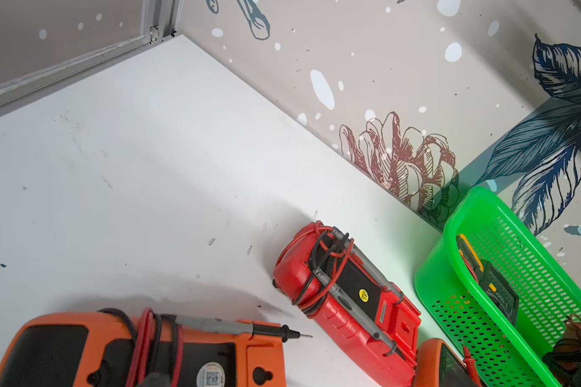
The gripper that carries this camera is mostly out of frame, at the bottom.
The along-axis distance from the fingertips to the basket at (506, 348) works out to 0.169 m.
To line up with the basket at (506, 348), the gripper must shift right.
